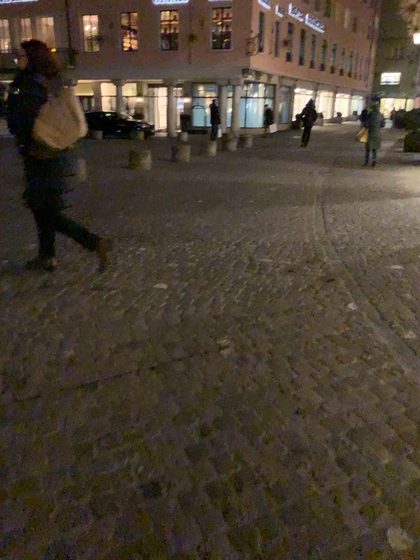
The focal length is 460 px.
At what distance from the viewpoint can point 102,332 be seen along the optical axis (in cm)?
274

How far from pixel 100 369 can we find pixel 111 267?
5.33ft

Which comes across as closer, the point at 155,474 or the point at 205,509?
the point at 205,509

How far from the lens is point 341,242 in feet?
15.3

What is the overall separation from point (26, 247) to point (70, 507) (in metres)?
3.31

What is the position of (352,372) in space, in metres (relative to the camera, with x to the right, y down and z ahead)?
(0.72, 0.49, 2.34)

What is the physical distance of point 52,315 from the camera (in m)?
2.96

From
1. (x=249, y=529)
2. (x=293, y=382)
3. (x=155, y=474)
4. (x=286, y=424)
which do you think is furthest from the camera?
(x=293, y=382)

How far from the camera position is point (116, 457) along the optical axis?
1.75m

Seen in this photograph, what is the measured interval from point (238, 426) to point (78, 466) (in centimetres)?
64

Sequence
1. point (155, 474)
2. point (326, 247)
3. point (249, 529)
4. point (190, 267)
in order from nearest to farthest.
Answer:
point (249, 529) → point (155, 474) → point (190, 267) → point (326, 247)

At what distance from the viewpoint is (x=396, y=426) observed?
192 cm

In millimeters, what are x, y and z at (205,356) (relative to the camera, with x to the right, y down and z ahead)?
(-19, 442, 2479)

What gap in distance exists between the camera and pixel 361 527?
4.76ft

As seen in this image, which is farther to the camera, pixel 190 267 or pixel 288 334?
pixel 190 267

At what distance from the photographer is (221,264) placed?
3.95m

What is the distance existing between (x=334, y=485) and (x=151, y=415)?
79 cm

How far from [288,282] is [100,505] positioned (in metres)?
2.35

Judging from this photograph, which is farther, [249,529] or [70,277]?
[70,277]

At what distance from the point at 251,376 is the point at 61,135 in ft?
6.59

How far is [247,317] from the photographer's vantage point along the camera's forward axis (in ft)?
9.66

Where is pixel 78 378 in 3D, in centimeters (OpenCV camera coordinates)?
(-64, 51, 226)

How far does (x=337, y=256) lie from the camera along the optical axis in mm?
4242
